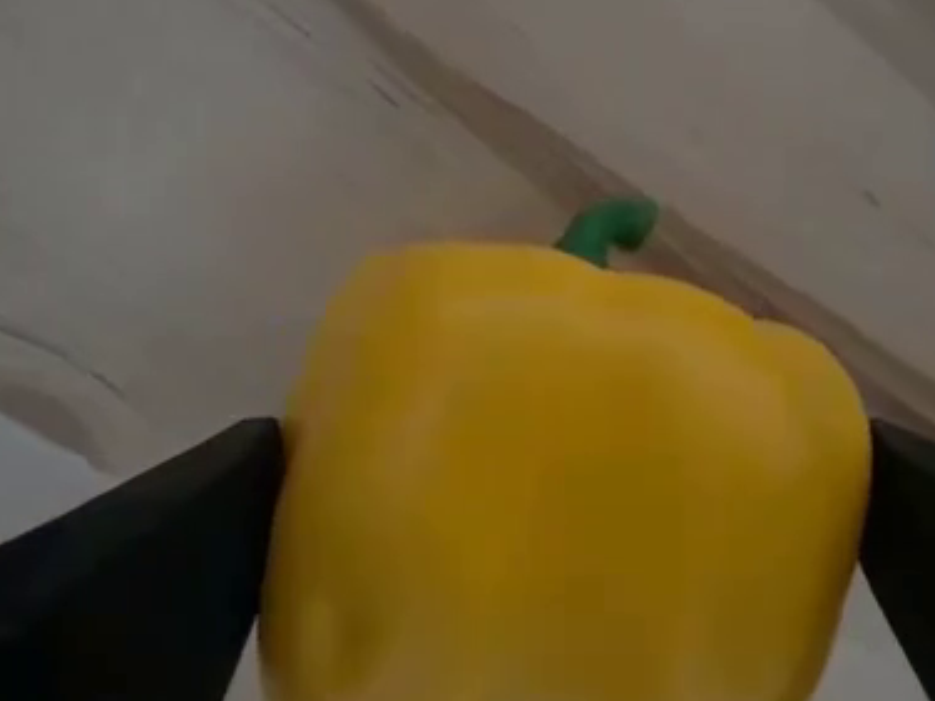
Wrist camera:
How much distance separates the camera from the yellow pepper at column 558, row 478? Round it. Write numbers in words.
Eight centimetres.
